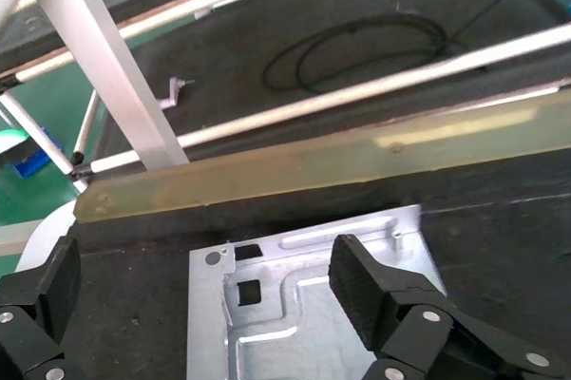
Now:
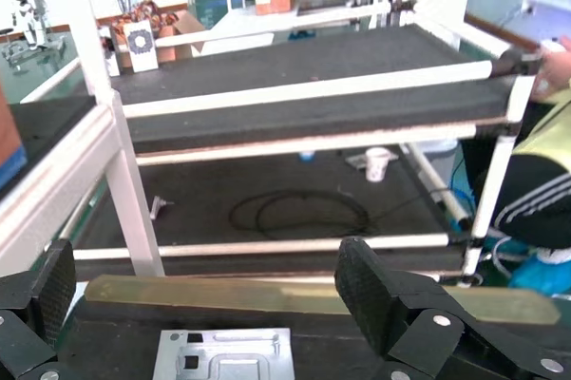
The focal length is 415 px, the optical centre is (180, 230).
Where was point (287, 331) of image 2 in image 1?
[411, 209]
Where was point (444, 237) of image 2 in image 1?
[565, 29]
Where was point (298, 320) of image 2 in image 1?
[426, 186]
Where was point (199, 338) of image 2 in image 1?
[256, 251]
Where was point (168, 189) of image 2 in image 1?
[185, 66]
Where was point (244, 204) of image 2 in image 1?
[278, 60]
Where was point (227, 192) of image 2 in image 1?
[254, 50]
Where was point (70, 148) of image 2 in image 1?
out of view
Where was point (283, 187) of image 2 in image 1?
[323, 26]
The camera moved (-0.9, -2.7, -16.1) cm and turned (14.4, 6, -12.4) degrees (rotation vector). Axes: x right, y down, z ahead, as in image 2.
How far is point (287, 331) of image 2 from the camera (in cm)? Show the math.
Same point in image 1: (411, 209)
Lens distortion: small
Corrected for the turn = (411, 209) rotated by (-14.4, -6, 12.4) degrees = (352, 357)
Parallax in x = 352 - 287 = 65 px
Pixels from centre = 352 - 180 = 172 px
Depth = (focal length · move right - pixels from centre · move ahead) / parallax = (415 · (-0.9) - 172 · (-16.1)) / 65 = (-373.5 - (-2769.2)) / 65 = 2395.7 / 65 = 36.9 cm
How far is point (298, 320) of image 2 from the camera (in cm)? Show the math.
Same point in image 1: (426, 186)
Lens distortion: small
Corrected for the turn = (426, 186) rotated by (-14.4, -6, 12.4) degrees = (367, 338)
Parallax in x = 367 - 298 = 69 px
Pixels from centre = 367 - 180 = 187 px
Depth = (focal length · move right - pixels from centre · move ahead) / parallax = (415 · (-0.9) - 187 · (-16.1)) / 69 = (-373.5 - (-3010.7)) / 69 = 2637.2 / 69 = 38.2 cm
